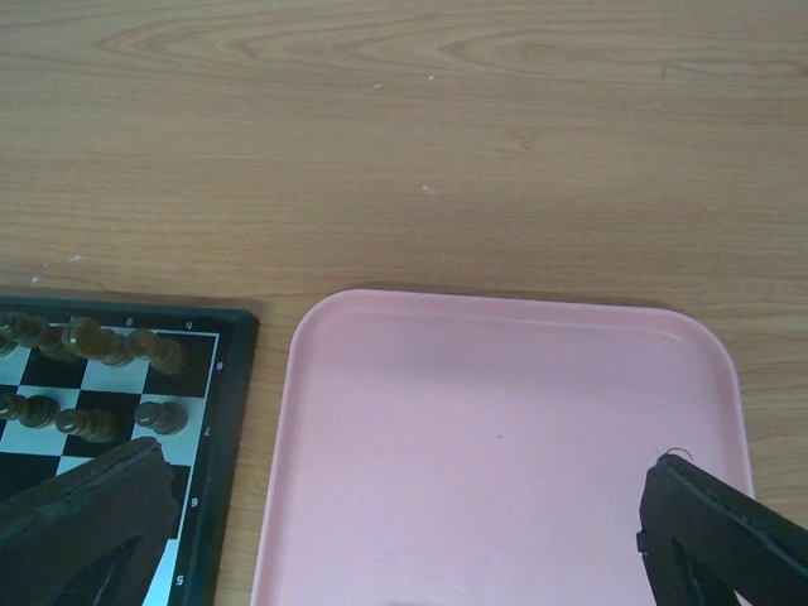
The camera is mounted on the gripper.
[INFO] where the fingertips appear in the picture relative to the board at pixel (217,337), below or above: below
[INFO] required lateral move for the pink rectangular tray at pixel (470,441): right
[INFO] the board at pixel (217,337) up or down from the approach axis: down
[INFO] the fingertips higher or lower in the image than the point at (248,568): higher
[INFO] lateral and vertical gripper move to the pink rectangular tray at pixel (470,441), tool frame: right by 2.9 centimetres, down by 9.6 centimetres
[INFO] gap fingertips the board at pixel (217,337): 18.2 centimetres
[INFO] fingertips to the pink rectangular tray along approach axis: 12.0 centimetres
